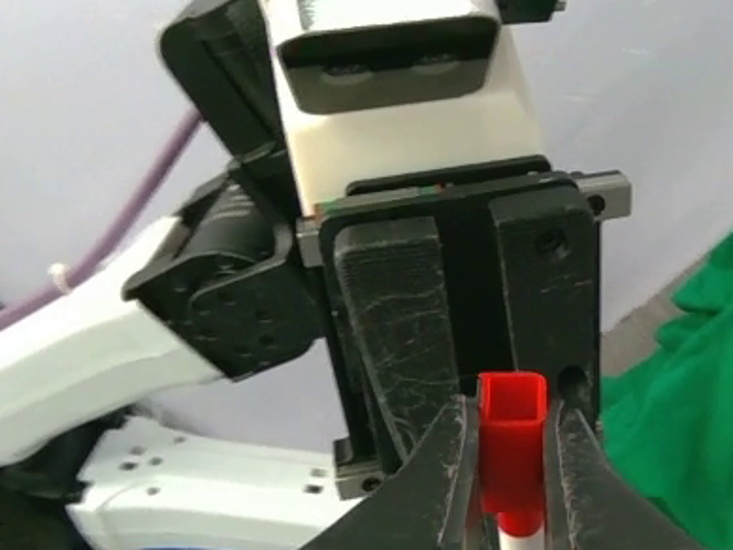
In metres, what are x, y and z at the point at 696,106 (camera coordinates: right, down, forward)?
(0.280, -0.145, 0.665)

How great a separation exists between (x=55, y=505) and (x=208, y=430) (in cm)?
33.2

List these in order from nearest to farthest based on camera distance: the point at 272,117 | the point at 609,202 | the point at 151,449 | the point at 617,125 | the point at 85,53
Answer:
the point at 609,202, the point at 272,117, the point at 151,449, the point at 85,53, the point at 617,125

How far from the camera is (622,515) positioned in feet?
0.283

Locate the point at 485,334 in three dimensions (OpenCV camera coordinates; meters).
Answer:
(0.027, 0.013, 0.181)

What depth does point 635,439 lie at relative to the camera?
44.7 centimetres

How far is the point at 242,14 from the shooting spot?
229mm

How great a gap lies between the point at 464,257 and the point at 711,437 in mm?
327

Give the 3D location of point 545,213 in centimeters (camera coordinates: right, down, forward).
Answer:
(3.8, -1.3, 17.2)

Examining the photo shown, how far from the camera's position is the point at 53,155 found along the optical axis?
643 mm

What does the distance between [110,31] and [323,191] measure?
0.474 meters

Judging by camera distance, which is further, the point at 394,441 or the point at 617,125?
the point at 617,125

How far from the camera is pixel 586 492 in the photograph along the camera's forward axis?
94 millimetres

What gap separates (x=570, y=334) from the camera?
18.2 centimetres

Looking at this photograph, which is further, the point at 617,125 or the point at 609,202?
the point at 617,125

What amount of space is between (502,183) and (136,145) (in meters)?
0.506

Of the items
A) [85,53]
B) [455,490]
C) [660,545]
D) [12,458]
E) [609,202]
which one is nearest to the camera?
[660,545]

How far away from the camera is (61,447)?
444 millimetres

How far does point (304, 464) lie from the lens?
451 mm

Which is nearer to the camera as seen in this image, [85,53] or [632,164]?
[85,53]

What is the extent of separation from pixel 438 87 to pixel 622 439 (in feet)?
1.094

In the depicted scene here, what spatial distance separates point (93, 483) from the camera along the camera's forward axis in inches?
17.50

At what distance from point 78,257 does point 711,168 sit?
20.67 inches
